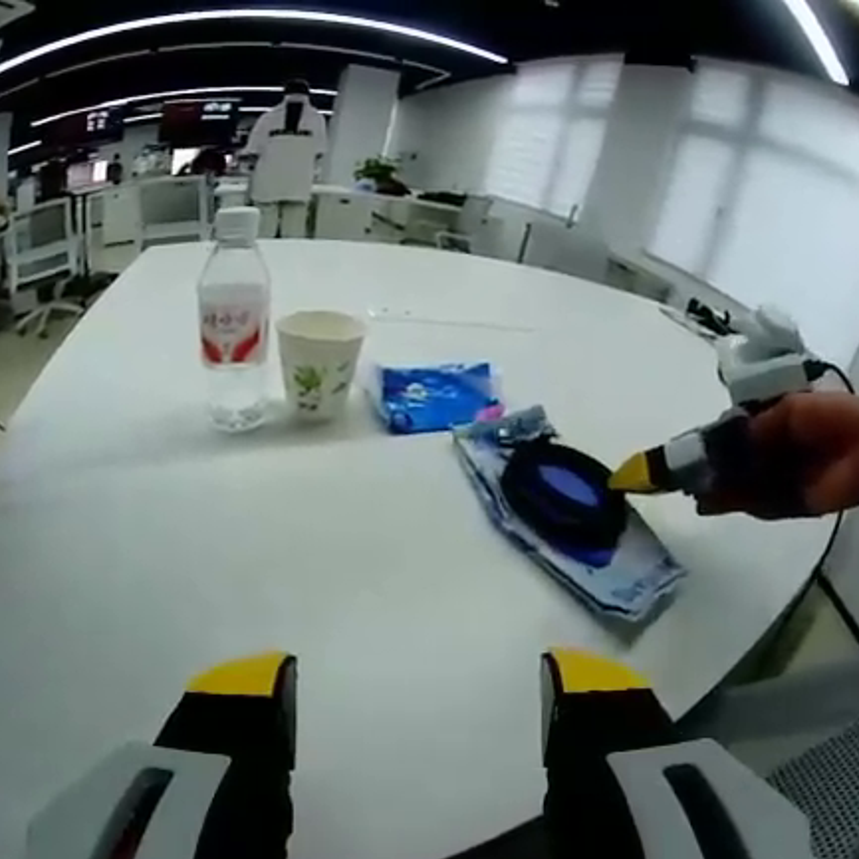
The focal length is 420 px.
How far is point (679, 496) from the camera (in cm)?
38.6
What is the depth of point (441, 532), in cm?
28.8
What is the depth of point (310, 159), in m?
2.053
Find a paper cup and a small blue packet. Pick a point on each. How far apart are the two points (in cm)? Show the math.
Paper cup: at (318, 342), depth ~ 29.9 cm
Small blue packet: at (447, 395), depth ~ 40.9 cm
Gap across the image ~ 10.6 cm
Depth gap = 40.9 - 29.9 = 11.0 cm
Total distance = sqrt(gap across the image**2 + depth gap**2) = sqrt(10.6**2 + 11.0**2) = 15.3 cm
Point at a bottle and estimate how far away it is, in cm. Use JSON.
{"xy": [235, 286], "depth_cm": 24.9}
